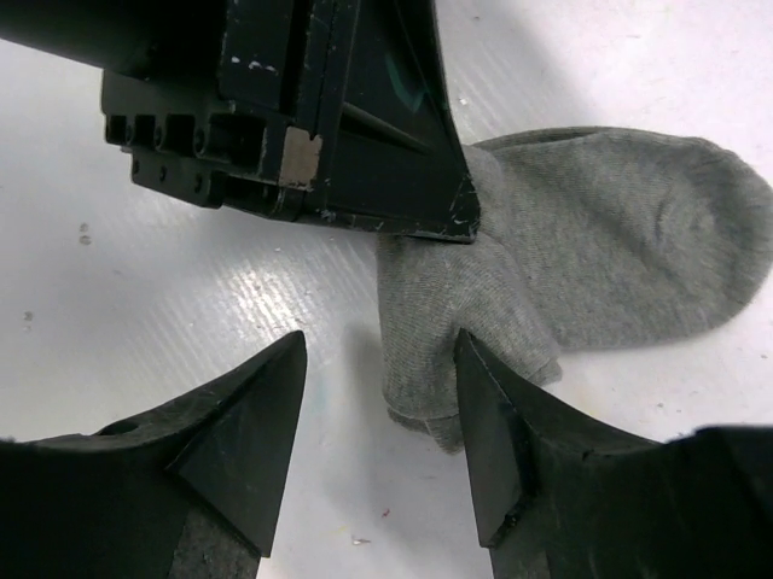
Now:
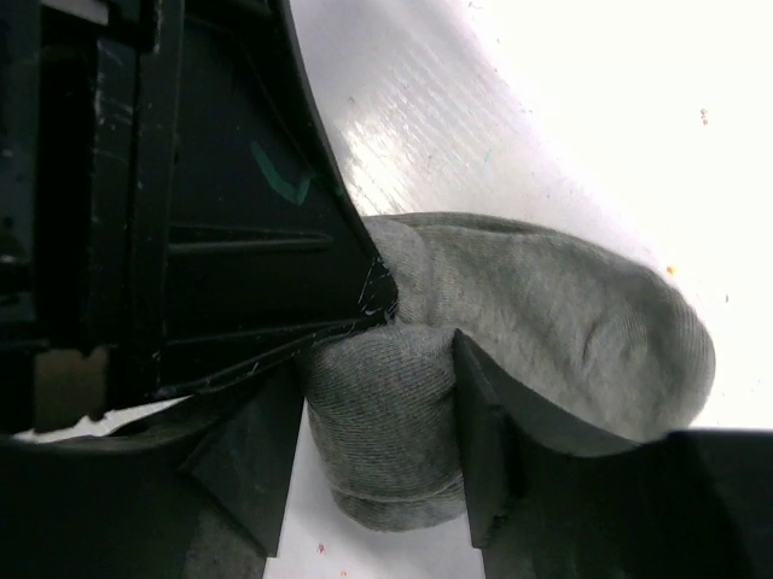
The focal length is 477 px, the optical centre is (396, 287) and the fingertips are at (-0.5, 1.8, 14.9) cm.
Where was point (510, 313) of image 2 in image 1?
[582, 213]
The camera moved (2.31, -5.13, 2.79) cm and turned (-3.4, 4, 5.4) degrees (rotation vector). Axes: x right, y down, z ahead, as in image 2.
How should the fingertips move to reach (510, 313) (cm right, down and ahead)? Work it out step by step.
Match in image 1: (582, 213)
Lens distortion: small
Corrected for the turn = (582, 213) rotated by (3.4, -4, -5.4) degrees = (538, 170)
Shift in y = 170 - 313 = -143 px
Pixels from centre = 170 - 287 = -117 px
Depth = (focal length * move down - pixels from centre * move ahead) / shift = (477 * (-5.13) - (-117) * 2.79) / (-143) = (-2447.01 - (-326.43)) / (-143) = -2120.58 / (-143) = 14.8 cm
Right of the camera = (x - centre x) * depth / focal length = (510 - 396) * 14.8 / 477 = 3.5 cm
Down from the camera = (y - centre y) * depth / focal length = (313 - 287) * 14.8 / 477 = 0.8 cm
Offset = (right, down, depth) - fingertips = (3.5, 0.8, 14.8) - (-0.5, 1.8, 14.9) = (4.0, -1.0, -0.1) cm
Between the fingers? maybe
